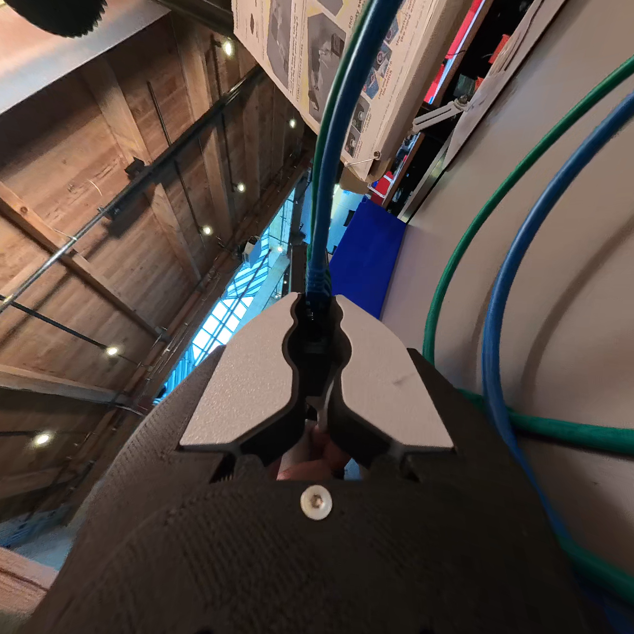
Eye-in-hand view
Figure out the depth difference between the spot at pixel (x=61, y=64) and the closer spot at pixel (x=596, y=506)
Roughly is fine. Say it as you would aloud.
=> Four feet
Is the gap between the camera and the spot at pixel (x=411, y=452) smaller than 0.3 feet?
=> Yes
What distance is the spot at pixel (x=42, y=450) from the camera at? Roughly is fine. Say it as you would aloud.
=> Twelve feet
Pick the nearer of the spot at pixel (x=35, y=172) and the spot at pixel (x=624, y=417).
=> The spot at pixel (x=624, y=417)
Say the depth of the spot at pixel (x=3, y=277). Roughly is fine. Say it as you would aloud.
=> Eight feet
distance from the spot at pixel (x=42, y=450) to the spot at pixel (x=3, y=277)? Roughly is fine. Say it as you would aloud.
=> Nine feet
